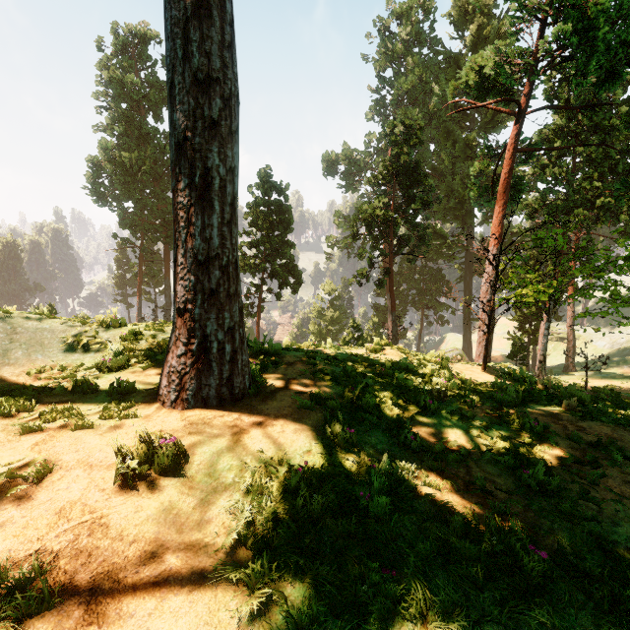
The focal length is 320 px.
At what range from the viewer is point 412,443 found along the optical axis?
4.95 meters

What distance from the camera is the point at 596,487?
432 centimetres

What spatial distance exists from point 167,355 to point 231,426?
158 centimetres

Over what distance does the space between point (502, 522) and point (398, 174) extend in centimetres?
3200

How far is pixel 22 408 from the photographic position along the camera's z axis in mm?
4660

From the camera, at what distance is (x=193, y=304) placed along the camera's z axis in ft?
15.8

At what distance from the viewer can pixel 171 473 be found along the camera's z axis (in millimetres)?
3639

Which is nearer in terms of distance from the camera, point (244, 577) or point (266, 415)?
point (244, 577)

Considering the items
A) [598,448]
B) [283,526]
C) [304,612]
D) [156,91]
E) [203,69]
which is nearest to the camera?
[304,612]

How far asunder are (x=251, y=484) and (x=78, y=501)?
174cm

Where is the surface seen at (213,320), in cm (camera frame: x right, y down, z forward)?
(-159, 8, 491)

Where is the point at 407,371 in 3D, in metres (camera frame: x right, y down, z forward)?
(2.70, 1.66, 9.23)

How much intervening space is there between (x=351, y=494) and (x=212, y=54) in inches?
240

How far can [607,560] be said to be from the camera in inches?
132

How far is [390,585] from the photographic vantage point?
2760 millimetres

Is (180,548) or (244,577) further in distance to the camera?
(180,548)

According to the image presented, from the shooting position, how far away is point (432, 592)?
110 inches

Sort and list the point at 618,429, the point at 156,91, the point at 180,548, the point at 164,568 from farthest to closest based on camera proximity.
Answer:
the point at 156,91, the point at 618,429, the point at 180,548, the point at 164,568

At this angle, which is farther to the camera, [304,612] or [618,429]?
[618,429]

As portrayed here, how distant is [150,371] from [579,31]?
87.6 feet

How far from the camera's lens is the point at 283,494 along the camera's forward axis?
3523 mm

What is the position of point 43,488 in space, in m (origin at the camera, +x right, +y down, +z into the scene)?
(-2.87, 1.84, 3.33)

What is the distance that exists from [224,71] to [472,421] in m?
7.34
